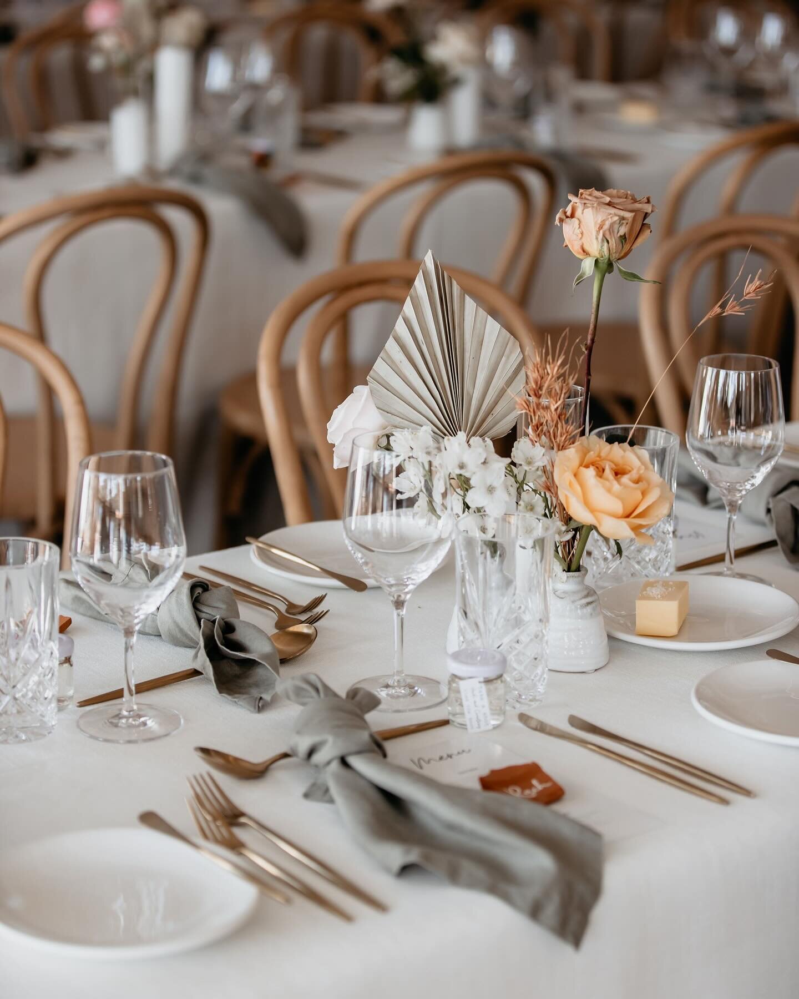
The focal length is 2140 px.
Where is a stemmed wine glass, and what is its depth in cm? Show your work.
Location: (128, 569)
Opposite edges: (126, 450), (130, 740)
Apparent size = sqrt((130 - 126)^2 + (740 - 450)^2) = 290 px
Real size: about 21.3 cm
Depth = focal length * real size / apparent size = 2140 * 21.3 / 290 = 157.2 cm
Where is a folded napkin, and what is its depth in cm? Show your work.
Location: (443, 817)
Opposite edges: (278, 691), (592, 904)
Apparent size = sqrt((592 - 278)^2 + (904 - 691)^2) = 379 px
Real size: about 25.5 cm
Depth = focal length * real size / apparent size = 2140 * 25.5 / 379 = 144.0 cm
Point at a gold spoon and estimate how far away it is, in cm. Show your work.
Location: (266, 764)
Opposite edges: (206, 762), (448, 724)
Apparent size = sqrt((448 - 206)^2 + (762 - 724)^2) = 245 px
Real size: about 17.7 cm
Depth = focal length * real size / apparent size = 2140 * 17.7 / 245 = 154.6 cm
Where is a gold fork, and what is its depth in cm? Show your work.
Location: (278, 839)
Opposite edges: (190, 781), (385, 911)
Apparent size = sqrt((385 - 190)^2 + (911 - 781)^2) = 234 px
Real size: about 16.1 cm
Depth = focal length * real size / apparent size = 2140 * 16.1 / 234 = 147.2 cm
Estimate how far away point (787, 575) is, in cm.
200.9
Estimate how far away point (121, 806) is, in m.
1.505
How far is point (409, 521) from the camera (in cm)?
163.6
